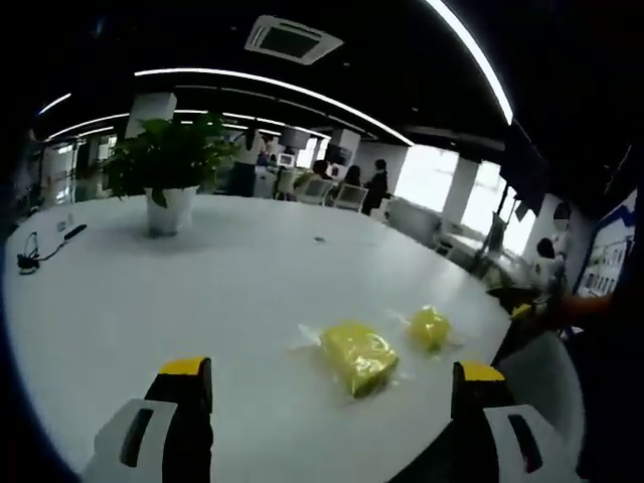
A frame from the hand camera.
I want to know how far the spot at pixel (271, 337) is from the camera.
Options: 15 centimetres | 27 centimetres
27 centimetres
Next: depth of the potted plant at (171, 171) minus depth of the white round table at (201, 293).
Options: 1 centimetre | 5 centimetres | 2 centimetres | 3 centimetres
5 centimetres
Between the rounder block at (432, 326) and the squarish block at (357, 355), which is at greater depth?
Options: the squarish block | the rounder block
the rounder block
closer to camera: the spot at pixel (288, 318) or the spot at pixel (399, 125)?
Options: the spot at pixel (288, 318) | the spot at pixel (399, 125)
the spot at pixel (288, 318)
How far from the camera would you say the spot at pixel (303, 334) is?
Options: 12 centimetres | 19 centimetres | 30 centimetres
30 centimetres
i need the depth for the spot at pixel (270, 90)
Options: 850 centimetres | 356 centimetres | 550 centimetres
356 centimetres
